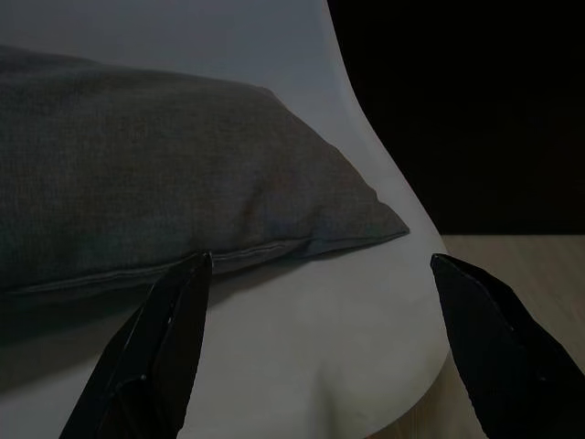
The distance from the camera to the point at (497,330) is 0.079 metres.
In camera coordinates, the point at (570,225) has a depth of 0.847 metres.
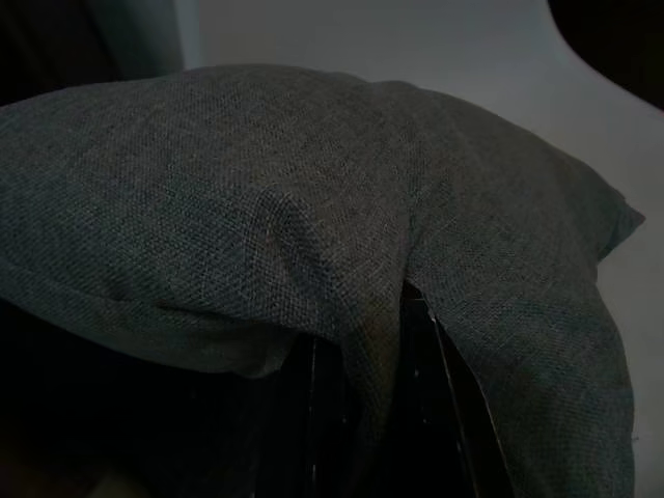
The distance from the camera to the point at (182,247) is 0.081 metres.
In camera coordinates, the point at (67,177) has a depth of 0.090 metres.
